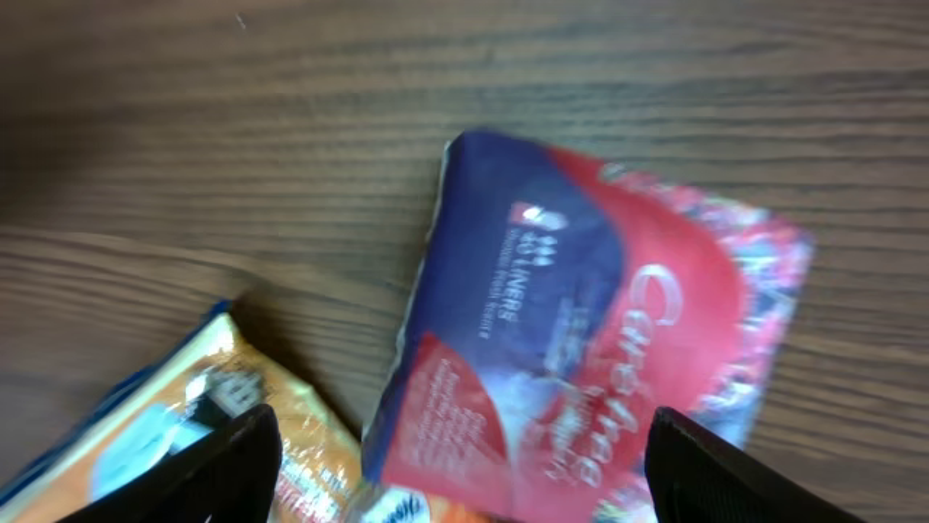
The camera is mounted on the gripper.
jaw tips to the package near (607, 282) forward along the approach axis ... 0.060 meters
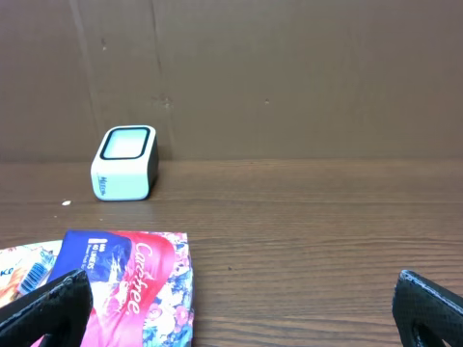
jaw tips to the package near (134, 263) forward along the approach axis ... 0.143 meters
